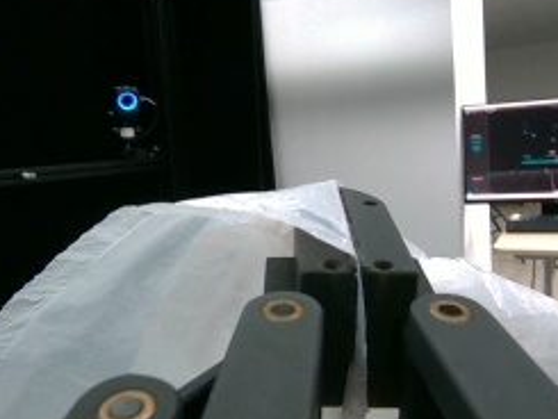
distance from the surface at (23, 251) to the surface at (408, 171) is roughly 1.27 meters
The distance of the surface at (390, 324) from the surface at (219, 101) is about 1.71 meters.
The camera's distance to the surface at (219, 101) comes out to 1.73 meters.
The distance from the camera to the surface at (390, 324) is 0.08 meters.
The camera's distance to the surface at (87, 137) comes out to 1.43 meters.
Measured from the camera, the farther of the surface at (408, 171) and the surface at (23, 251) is the surface at (408, 171).
